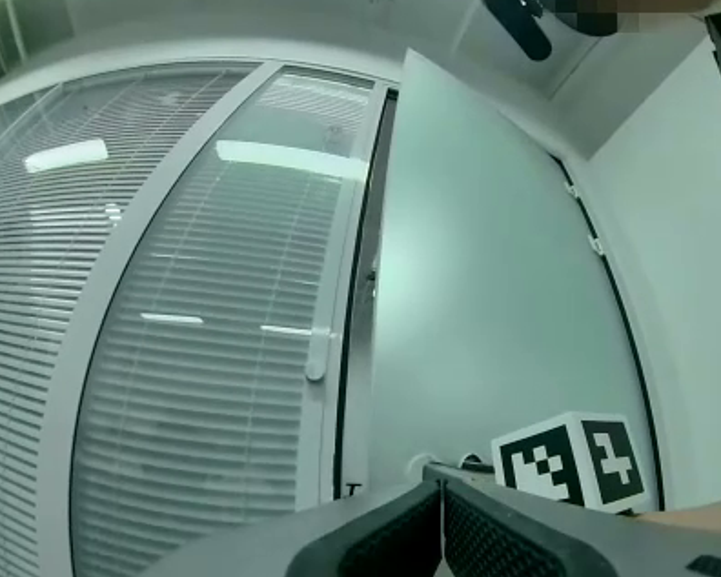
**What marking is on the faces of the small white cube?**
Its visible faces have black squares with blocky white patterns, like coded markers.

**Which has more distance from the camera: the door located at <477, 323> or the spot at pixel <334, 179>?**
The spot at pixel <334, 179>

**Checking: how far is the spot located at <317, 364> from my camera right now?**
43.1 cm

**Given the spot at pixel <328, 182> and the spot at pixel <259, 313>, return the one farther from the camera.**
The spot at pixel <328, 182>

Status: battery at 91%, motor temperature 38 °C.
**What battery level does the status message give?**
91%

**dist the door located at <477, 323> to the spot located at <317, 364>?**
32.0 cm

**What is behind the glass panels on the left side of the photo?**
Horizontal slatted blinds

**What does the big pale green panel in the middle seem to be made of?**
It seems to be made of frosted glass.

